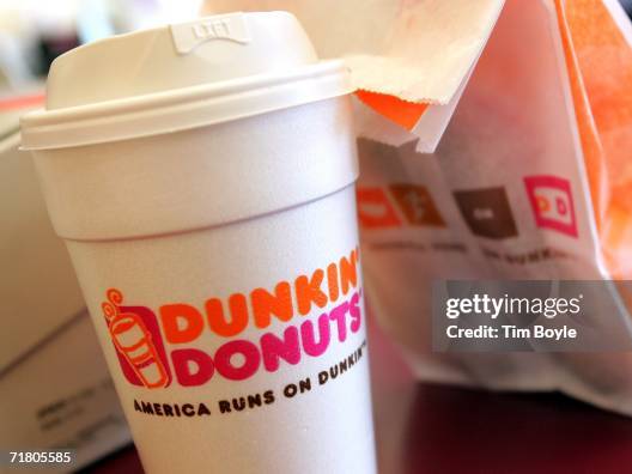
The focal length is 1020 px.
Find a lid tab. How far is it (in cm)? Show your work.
Pixel: (210, 31)
Opposite edges: (172, 37), (245, 25)
Size in the image = √((245 − 172)² + (37 − 25)²) = 74 px
Actual size ≈ 2.0 cm
Distance from the camera = focal length × actual size ÷ size in the image = 1020 × 2.0 ÷ 74 = 27.6 cm
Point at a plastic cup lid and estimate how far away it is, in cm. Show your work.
Pixel: (180, 79)
Opposite edges: (22, 120), (340, 62)
Size in the image = √((340 − 22)² + (120 − 62)²) = 323 px
Actual size ≈ 8.9 cm
Distance from the camera = focal length × actual size ÷ size in the image = 1020 × 8.9 ÷ 323 = 28.1 cm
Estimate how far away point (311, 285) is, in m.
0.296
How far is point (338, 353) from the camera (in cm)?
30.8
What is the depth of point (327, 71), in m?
0.290
